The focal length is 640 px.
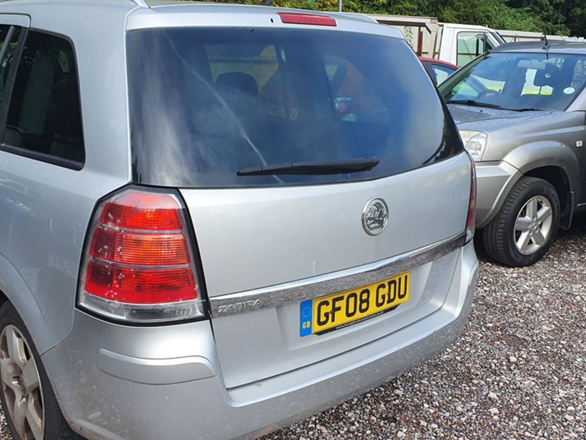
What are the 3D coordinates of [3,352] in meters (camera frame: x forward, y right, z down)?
(2.51, -1.16, 0.53)

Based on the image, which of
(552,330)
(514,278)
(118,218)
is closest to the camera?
(118,218)

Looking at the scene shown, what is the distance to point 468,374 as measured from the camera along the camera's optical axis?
342cm

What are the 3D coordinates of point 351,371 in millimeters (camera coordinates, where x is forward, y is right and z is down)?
(2300, 208, 541)

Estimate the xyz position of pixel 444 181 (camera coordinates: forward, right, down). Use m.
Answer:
(2.58, 0.60, -0.15)

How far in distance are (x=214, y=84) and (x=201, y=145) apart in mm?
221

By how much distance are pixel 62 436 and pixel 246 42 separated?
1.54m

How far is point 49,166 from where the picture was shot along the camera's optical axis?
213 centimetres

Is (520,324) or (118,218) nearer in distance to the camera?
(118,218)

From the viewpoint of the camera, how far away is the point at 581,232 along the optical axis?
6.16m

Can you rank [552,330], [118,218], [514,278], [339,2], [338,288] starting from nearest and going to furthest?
[118,218] → [338,288] → [552,330] → [514,278] → [339,2]

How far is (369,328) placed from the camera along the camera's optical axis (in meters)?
2.40

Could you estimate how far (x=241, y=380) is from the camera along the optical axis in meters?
2.03

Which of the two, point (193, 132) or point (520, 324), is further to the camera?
point (520, 324)

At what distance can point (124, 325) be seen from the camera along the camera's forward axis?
6.05 ft

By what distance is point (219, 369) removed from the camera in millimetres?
1949

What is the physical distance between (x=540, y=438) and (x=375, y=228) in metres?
1.40

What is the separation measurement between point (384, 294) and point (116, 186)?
1080mm

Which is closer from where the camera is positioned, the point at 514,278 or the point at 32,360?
the point at 32,360

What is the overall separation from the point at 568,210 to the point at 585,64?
133cm

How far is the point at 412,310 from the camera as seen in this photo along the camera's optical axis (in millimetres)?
2572

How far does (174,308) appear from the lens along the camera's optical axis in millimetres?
1864

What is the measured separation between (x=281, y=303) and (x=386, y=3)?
31.7 meters
